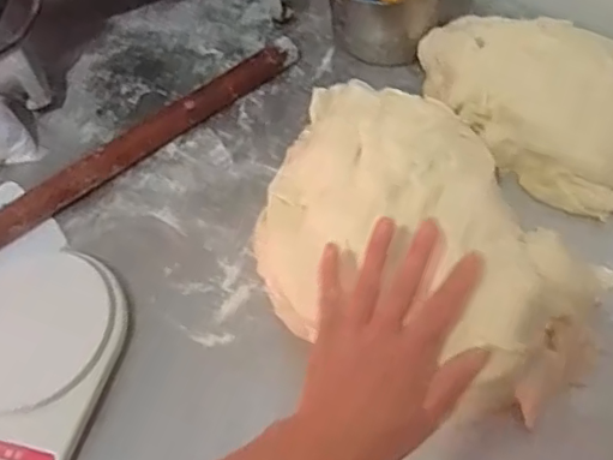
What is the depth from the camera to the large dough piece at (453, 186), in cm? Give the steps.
Edges: (269, 186), (594, 344)
Real span parallel to the image plane ≈ 30.3 cm
Apparent span = sqrt((594 - 269)^2 + (344 - 186)^2) = 361 px
Focal length ≈ 670 px
Distance from the camera = focal length * real span / apparent span = 670 * 30.3 / 361 = 56.2 cm
